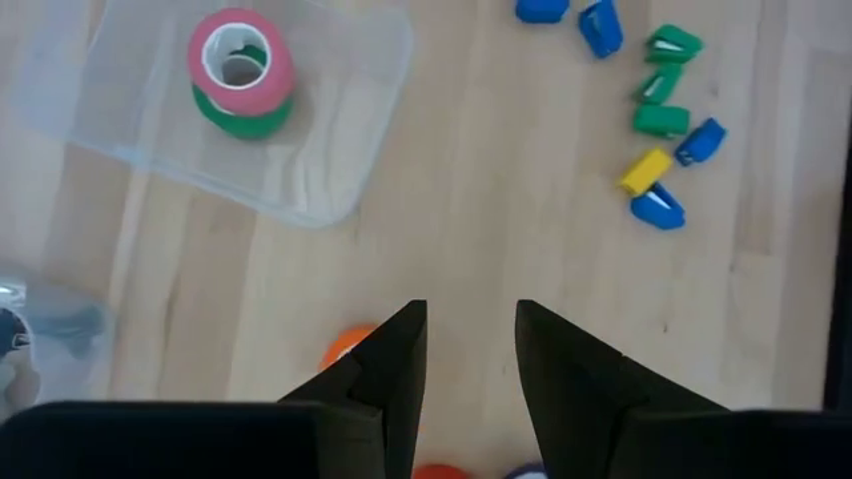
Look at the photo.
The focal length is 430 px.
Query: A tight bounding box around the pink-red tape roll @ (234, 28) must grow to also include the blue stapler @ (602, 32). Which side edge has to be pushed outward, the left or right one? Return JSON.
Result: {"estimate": "right"}
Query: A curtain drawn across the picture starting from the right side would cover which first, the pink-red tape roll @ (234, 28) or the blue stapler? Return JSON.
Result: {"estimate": "the blue stapler"}
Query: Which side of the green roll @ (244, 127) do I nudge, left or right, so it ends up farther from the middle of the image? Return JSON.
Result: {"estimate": "right"}
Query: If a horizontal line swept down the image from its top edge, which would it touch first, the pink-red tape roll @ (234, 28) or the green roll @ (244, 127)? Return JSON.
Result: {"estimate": "the pink-red tape roll"}
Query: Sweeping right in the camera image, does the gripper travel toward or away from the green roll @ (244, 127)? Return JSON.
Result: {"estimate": "away from"}
